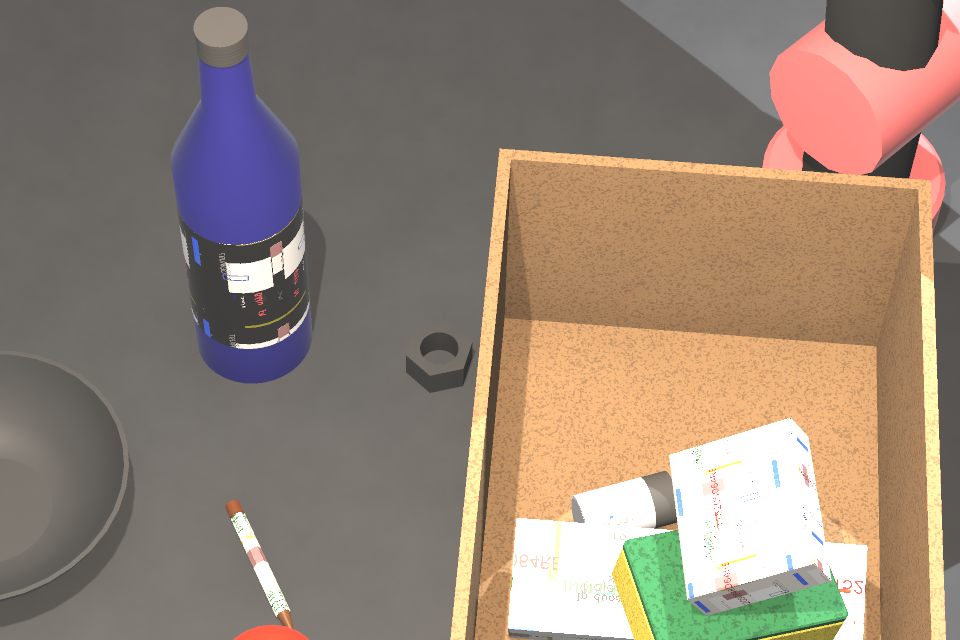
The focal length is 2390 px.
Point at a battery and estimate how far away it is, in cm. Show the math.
Pixel: (629, 503)
Opposite edges: (618, 483), (629, 526)
Apparent span = √((629 − 618)² + (526 − 483)²) = 44 px
Actual span ≈ 2.8 cm
Depth = focal length × actual span / apparent span = 2390 × 2.8 / 44 = 152.1 cm
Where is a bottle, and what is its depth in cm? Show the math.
Pixel: (241, 215)
Opposite edges: (176, 201), (301, 188)
Apparent span = √((301 − 176)² + (201 − 188)²) = 126 px
Actual span ≈ 7.4 cm
Depth = focal length × actual span / apparent span = 2390 × 7.4 / 126 = 140.4 cm
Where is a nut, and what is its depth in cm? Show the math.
Pixel: (439, 341)
Opposite edges: (439, 323), (439, 390)
Apparent span = 390 − 323 = 67 px
Actual span ≈ 4.4 cm
Depth = focal length × actual span / apparent span = 2390 × 4.4 / 67 = 157.0 cm
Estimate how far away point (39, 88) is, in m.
1.687
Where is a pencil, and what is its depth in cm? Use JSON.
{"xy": [259, 562], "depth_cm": 146.1}
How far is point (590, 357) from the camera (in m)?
1.559
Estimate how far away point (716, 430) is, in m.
1.528
